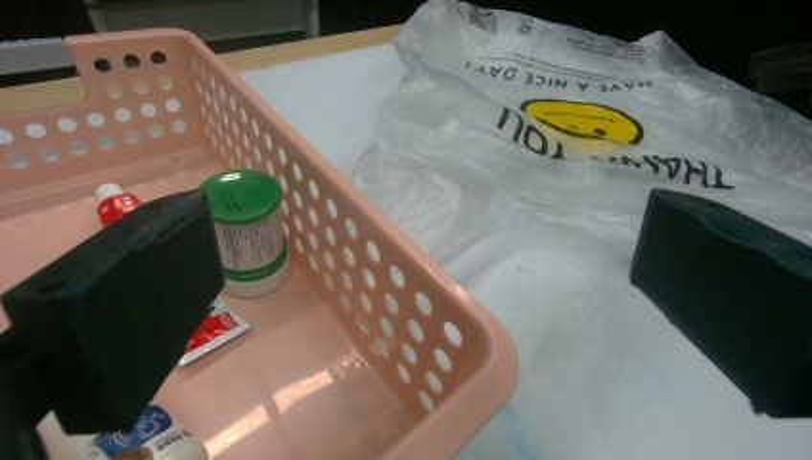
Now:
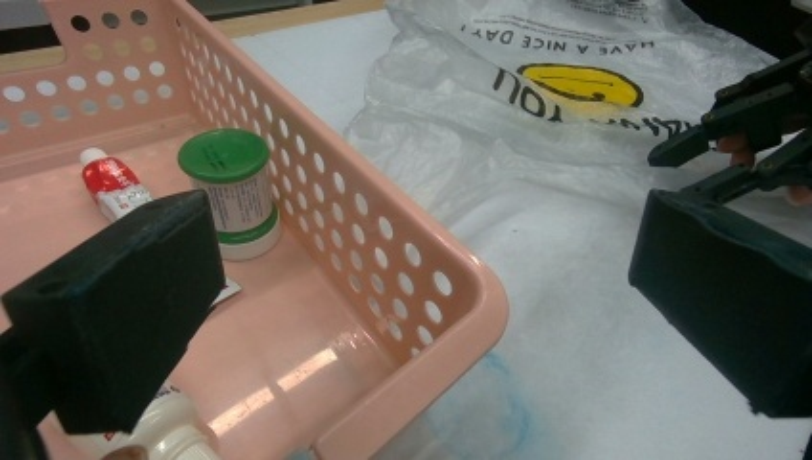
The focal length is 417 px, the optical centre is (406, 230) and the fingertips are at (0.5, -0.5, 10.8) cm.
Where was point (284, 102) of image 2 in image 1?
[297, 147]
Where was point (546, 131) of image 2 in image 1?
[549, 169]
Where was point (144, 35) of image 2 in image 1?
[162, 74]
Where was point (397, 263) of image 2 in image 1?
[406, 309]
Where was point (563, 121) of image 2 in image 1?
[566, 159]
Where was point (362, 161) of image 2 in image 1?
[367, 203]
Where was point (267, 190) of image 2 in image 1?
[278, 230]
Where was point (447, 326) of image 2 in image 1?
[458, 380]
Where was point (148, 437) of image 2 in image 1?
out of view
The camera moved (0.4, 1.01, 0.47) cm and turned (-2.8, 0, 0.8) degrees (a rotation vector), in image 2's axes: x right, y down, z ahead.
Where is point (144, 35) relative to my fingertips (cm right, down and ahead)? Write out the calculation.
Match in image 1: (162, 74)
Lens distortion: small
Without the rotation = (162, 74) rotated by (2.8, 0, -0.8) degrees = (155, 54)
Parallax in y = 54 - 35 = 19 px
Pixels from centre = 54 - 230 = -176 px
Depth = (focal length * move down - pixels from centre * move ahead) / parallax = (417 * 1.01 - (-176) * 0.47) / 19 = (421.17 - (-82.72)) / 19 = 503.89 / 19 = 26.5 cm
Right of the camera: about -16.9 cm
Down from the camera: about -12.6 cm
Offset = (right, down, depth) - fingertips = (-16.9, -12.6, 26.5) - (0.5, -0.5, 10.8) = (-17.4, -12.1, 15.7) cm
Between the fingers? no
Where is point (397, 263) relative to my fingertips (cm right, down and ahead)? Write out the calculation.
Match in image 1: (406, 309)
Lens distortion: small
Without the rotation = (406, 309) rotated by (2.8, 0, -0.8) degrees = (407, 288)
Parallax in y = 288 - 263 = 25 px
Pixels from centre = 288 - 230 = 58 px
Depth = (focal length * move down - pixels from centre * move ahead) / parallax = (417 * 1.01 - 58 * 0.47) / 25 = (421.17 - 27.26) / 25 = 393.91 / 25 = 15.8 cm
Right of the camera = (x - centre x) * depth / focal length = (397 - 406) * 15.8 / 417 = -0.3 cm
Down from the camera = (y - centre y) * depth / focal length = (263 - 230) * 15.8 / 417 = 1.3 cm
Offset = (right, down, depth) - fingertips = (-0.3, 1.3, 15.8) - (0.5, -0.5, 10.8) = (-0.8, 1.8, 5.0) cm
Between the fingers? no
